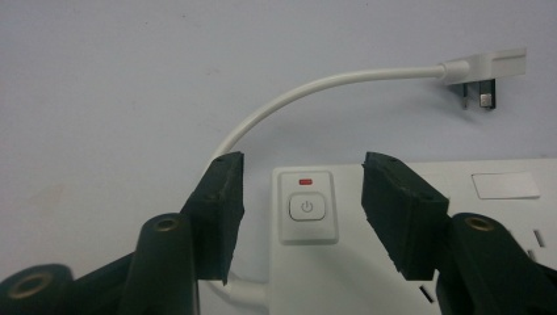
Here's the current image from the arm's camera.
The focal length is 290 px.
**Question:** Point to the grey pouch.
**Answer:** No grey pouch in view.

**Question:** Point to the plug.
**Answer:** (x=484, y=70)

**Question:** Estimate depth: the power button. Measure in centimetres. Just the number.
**Answer:** 14.5

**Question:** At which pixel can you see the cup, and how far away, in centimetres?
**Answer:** No cup in view.

